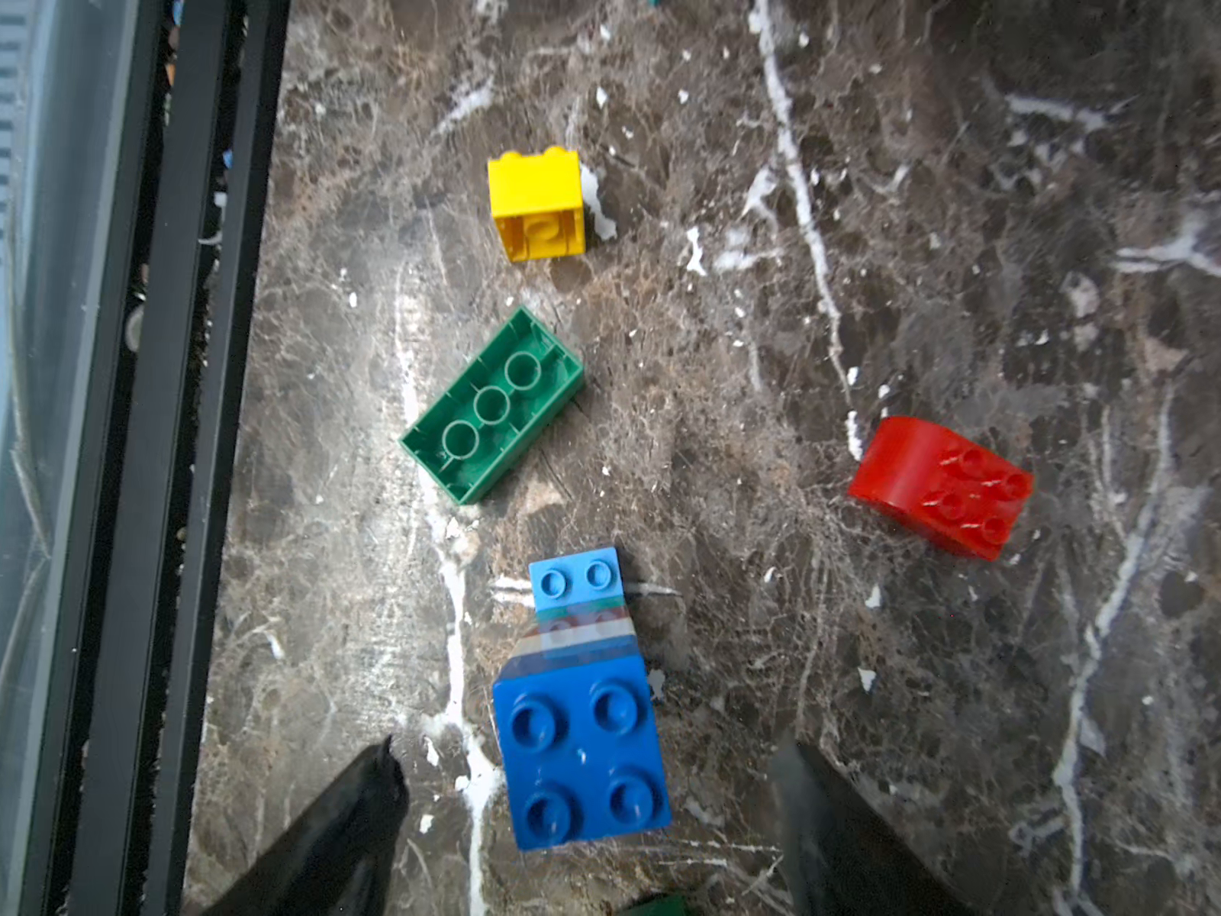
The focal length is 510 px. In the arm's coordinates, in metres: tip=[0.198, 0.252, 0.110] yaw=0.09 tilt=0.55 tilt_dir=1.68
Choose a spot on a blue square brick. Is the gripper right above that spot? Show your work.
Blue square brick: pixel (583, 761)
Spot straight below the gripper: (585, 747)
Offset right in the image: about 0.000 m
Offset up in the image: about -0.003 m
Image right, in the arm's axes = (cos(yaw), sin(yaw)) = (cos(0.09), sin(0.09)) = (0.996, 0.090)
Image up, in the arm's axes = (-sin(yaw), cos(yaw)) = (-0.090, 0.996)
Move = offset right * image right + offset up * image up = 0.000 * (0.996, 0.090) + (-0.003) * (-0.090, 0.996) = (0.000, -0.003) m
Goal = tip + move = (0.198, 0.252) + (0.000, -0.003) = (0.198, 0.249) m
Length of the move = sqrt(0.000^2 + (-0.003)^2) = 0.003 m
Lined up (within 0.02 m)? 0.003 < 0.02, so yes
